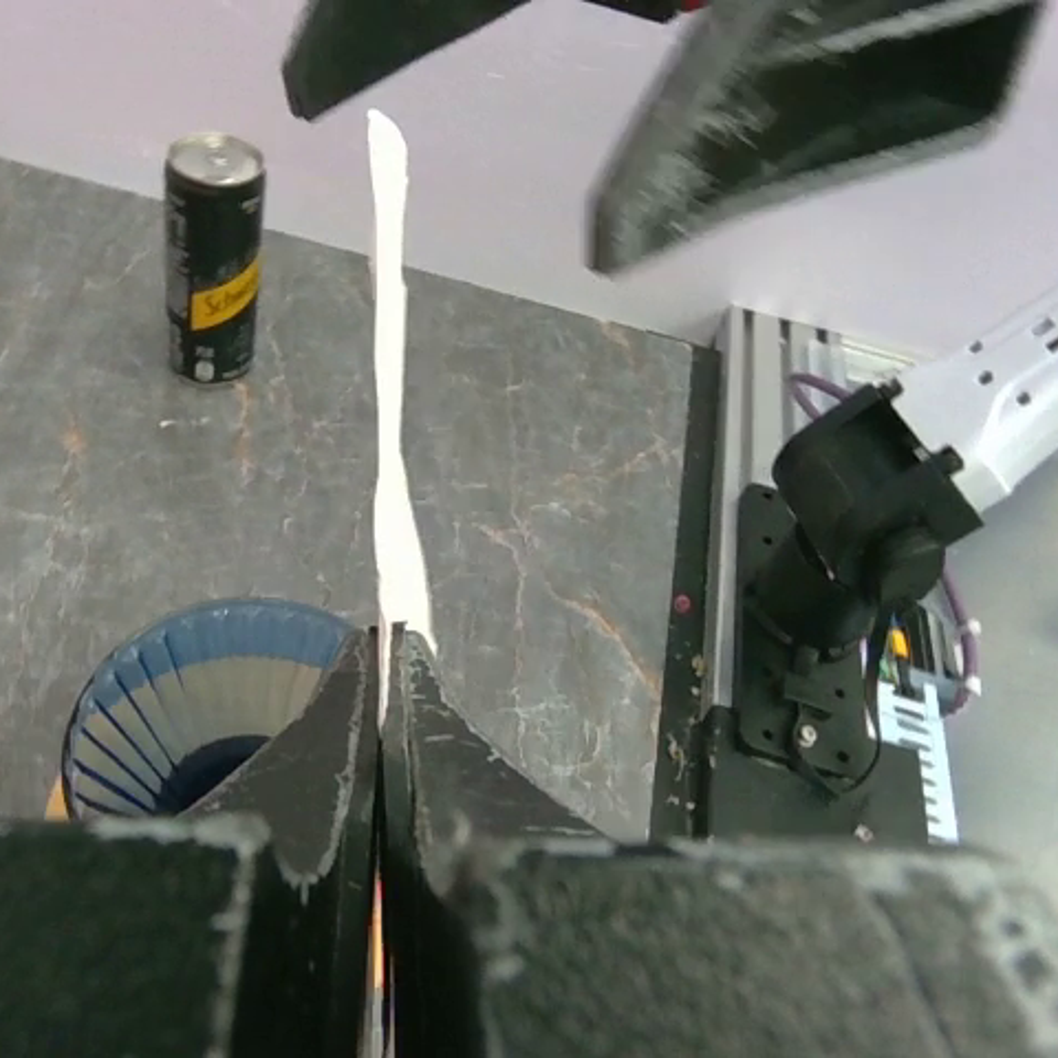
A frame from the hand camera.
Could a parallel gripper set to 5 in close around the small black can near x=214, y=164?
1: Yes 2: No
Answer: 1
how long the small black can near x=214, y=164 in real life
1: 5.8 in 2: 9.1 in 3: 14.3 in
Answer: 1
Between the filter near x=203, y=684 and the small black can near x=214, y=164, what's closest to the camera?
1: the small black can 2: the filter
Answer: 2
